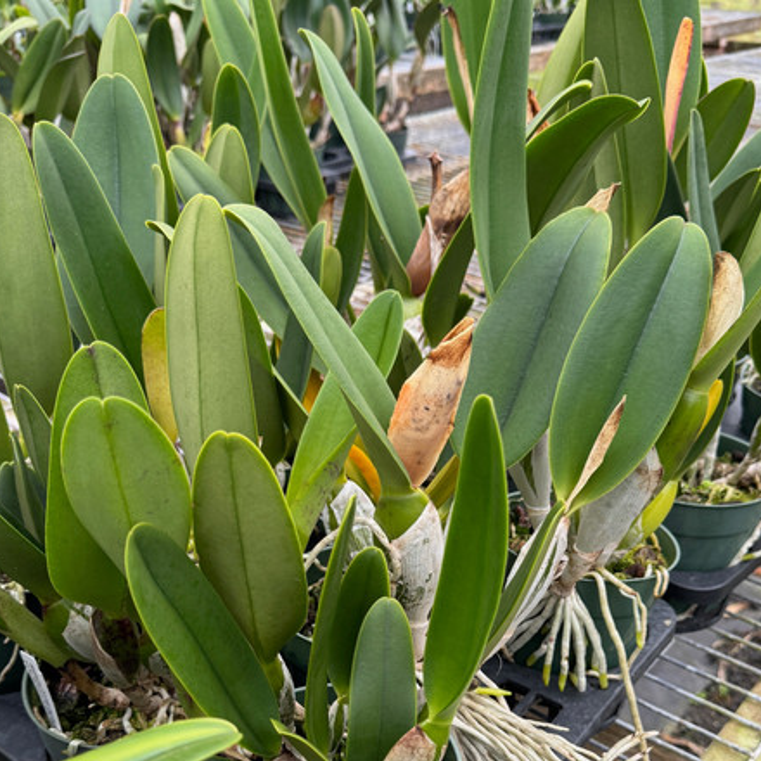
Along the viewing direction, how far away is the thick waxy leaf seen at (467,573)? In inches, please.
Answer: About 25.6in.
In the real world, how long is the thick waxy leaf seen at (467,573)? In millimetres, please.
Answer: About 154mm.
